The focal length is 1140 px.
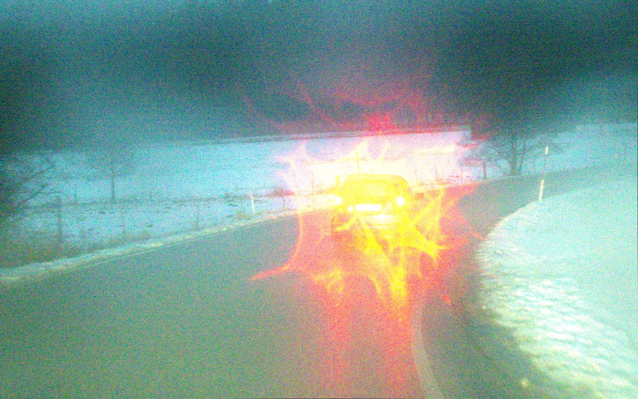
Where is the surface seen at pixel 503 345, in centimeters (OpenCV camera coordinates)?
(181, 144, 1100)

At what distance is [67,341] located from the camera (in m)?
10.5

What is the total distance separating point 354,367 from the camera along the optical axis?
912cm

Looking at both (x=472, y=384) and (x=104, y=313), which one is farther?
(x=104, y=313)

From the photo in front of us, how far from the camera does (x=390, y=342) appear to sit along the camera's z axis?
418 inches

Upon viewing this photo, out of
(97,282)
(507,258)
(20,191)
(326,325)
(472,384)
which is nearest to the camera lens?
(472,384)

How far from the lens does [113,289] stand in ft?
48.7

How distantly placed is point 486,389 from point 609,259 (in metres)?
11.8

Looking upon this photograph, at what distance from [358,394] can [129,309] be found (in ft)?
17.3

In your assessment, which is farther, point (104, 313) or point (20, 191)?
point (20, 191)

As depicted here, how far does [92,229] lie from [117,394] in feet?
65.1

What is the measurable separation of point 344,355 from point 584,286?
7031 millimetres

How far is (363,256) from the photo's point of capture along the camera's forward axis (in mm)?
22632

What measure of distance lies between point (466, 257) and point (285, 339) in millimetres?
10638

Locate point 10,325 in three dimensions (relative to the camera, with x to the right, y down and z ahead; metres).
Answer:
(-3.09, 1.30, 11.48)

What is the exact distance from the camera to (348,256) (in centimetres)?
2270

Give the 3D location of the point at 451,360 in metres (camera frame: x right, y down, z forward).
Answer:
(1.16, 1.41, 9.81)

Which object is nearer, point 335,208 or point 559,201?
point 335,208

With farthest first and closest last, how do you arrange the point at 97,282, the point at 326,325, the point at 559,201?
the point at 559,201 → the point at 97,282 → the point at 326,325

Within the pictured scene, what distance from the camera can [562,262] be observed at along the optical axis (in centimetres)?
2031

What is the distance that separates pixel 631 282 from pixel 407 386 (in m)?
8.38

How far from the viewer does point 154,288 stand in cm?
1540

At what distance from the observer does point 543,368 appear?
31.6 feet
